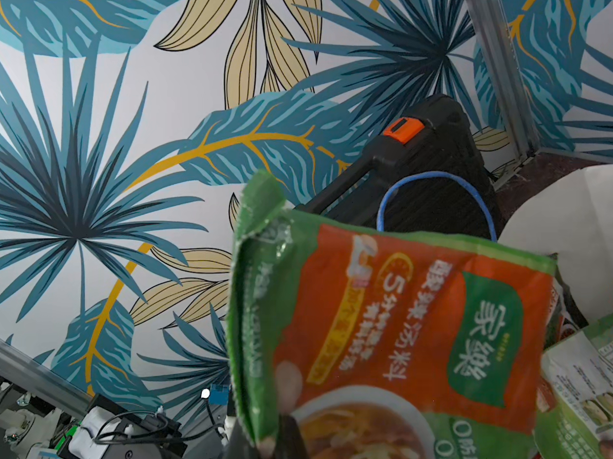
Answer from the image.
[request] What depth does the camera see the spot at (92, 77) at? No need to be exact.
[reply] approx. 44 centimetres
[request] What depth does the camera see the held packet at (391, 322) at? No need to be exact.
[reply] approx. 10 centimetres
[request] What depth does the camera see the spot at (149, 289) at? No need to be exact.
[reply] approx. 58 centimetres
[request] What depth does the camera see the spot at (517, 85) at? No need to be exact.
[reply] approx. 69 centimetres
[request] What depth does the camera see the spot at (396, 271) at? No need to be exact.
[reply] approx. 10 centimetres
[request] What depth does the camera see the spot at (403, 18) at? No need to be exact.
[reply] approx. 59 centimetres
